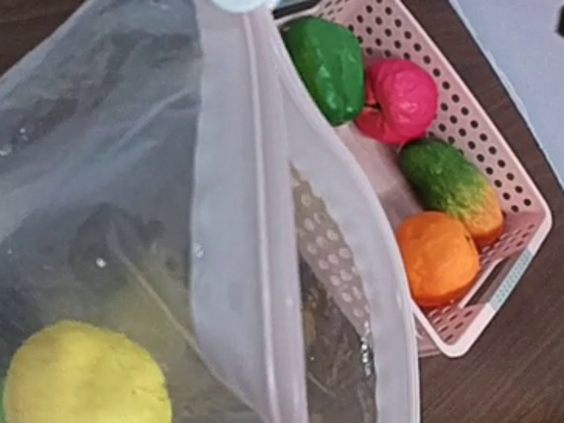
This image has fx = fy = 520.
The camera depth at the spot at (560, 30) is 21cm.
The camera depth at the spot at (336, 34) is 42cm.
The camera depth at the spot at (24, 285) is 28cm.
The camera depth at the spot at (521, 296) is 50cm.
The camera depth at the spot at (483, 101) is 60cm.
The camera depth at the spot at (549, 126) is 67cm.
Measured from the camera, the spot at (536, 195) is 44cm away.
